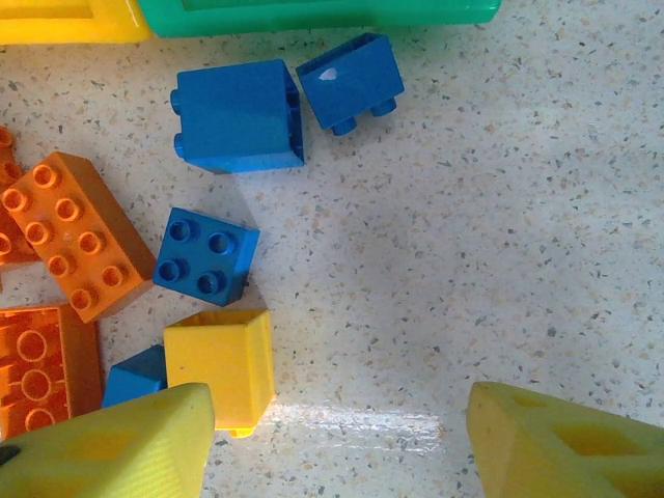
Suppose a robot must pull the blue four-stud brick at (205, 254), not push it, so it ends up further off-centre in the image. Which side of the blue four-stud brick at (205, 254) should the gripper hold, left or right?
left
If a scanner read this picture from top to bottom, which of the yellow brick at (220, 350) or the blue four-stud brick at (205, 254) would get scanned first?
the blue four-stud brick
